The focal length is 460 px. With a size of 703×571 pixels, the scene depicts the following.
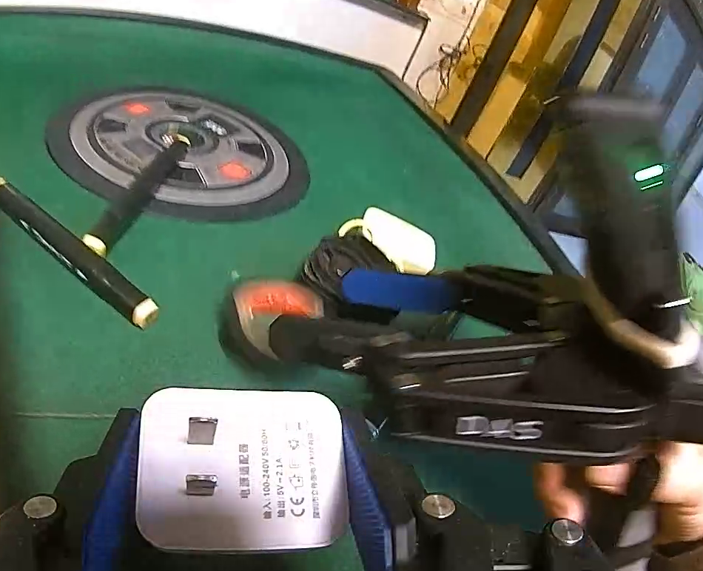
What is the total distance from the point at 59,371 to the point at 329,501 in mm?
147

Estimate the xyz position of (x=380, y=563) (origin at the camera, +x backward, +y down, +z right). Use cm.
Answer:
(-7.3, 5.0, 0.8)

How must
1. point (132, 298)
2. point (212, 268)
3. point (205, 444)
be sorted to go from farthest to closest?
point (212, 268) > point (132, 298) > point (205, 444)

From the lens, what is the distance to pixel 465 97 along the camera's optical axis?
166.4 cm

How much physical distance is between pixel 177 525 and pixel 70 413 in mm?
114

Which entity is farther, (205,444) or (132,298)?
(132,298)

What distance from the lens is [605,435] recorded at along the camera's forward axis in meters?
0.107

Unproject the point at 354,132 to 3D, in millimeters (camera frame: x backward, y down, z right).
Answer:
(-521, -180, 9)

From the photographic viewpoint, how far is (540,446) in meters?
0.113

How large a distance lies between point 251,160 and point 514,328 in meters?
0.268

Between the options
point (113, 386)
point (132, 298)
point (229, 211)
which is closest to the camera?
point (113, 386)

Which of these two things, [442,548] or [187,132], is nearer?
[442,548]

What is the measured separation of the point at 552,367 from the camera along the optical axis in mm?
127

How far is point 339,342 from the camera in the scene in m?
0.153

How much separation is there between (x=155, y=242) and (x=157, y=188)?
5.2 cm

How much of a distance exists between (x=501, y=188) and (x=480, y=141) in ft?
3.831

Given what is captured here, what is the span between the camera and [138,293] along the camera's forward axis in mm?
209

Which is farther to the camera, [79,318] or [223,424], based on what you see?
[79,318]

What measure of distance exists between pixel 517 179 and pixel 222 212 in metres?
1.698

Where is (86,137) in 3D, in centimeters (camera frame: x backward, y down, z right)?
(-30.4, -12.1, -20.2)

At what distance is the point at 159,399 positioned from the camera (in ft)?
0.321

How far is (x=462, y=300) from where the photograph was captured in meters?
0.209

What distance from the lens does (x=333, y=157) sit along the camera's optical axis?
0.448 m
